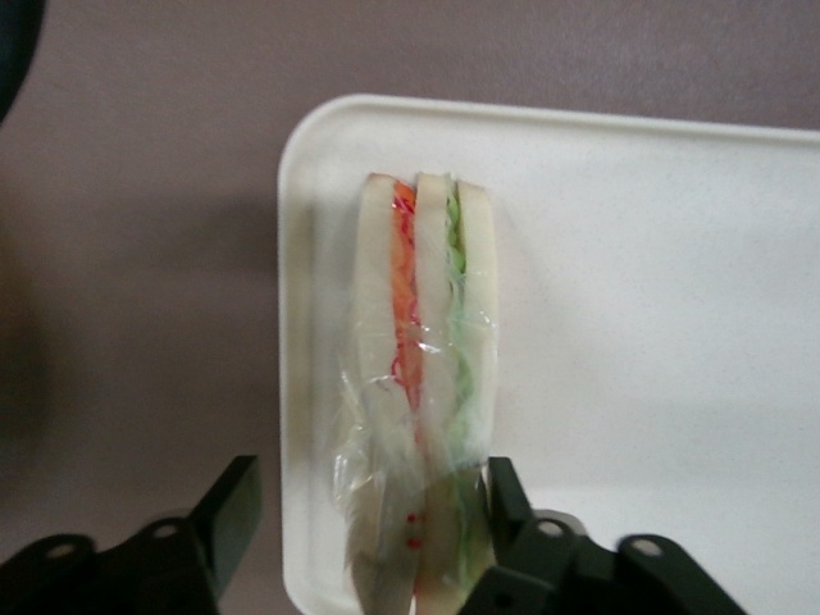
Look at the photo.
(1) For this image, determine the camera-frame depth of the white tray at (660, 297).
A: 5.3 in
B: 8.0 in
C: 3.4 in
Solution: B
